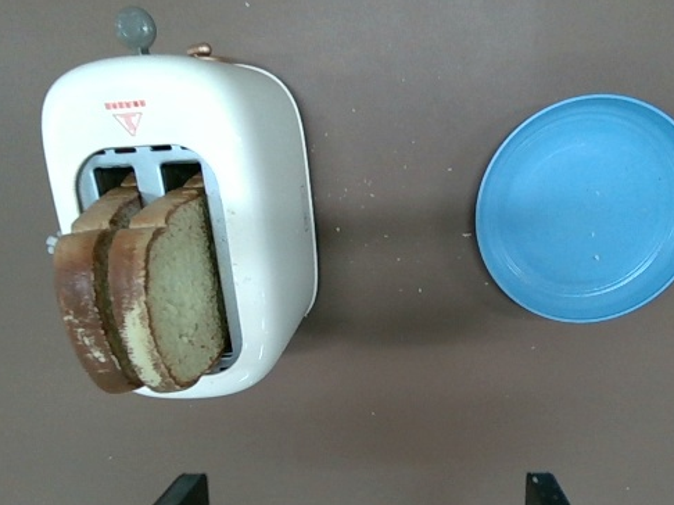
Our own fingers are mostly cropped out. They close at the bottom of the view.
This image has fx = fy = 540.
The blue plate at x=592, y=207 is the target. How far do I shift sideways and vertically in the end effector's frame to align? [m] right 0.179, up 0.100
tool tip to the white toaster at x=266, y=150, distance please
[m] 0.246
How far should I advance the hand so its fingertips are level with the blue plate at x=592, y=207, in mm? 324
